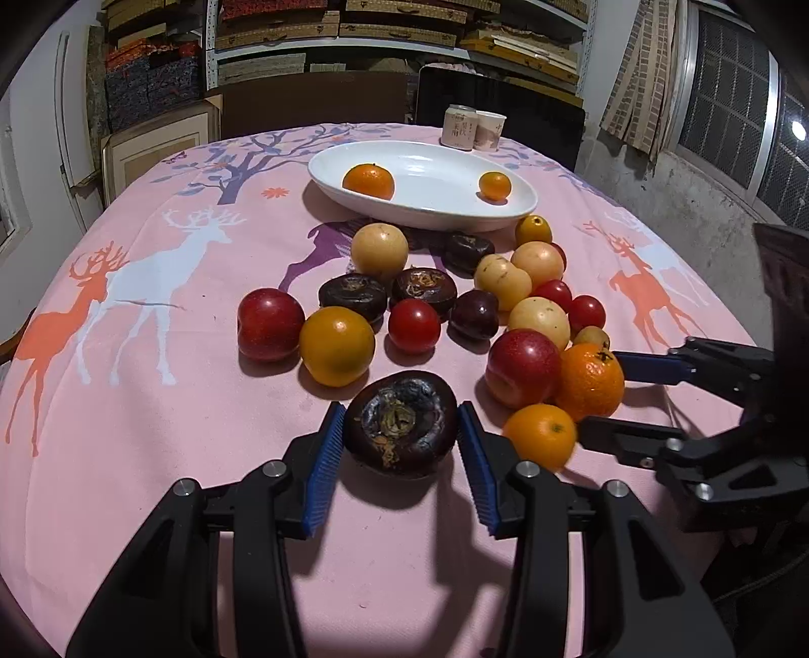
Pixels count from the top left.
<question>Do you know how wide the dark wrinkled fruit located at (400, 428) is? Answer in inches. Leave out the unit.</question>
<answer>1.6</answer>
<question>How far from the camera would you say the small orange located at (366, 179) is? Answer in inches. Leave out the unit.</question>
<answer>9.7</answer>
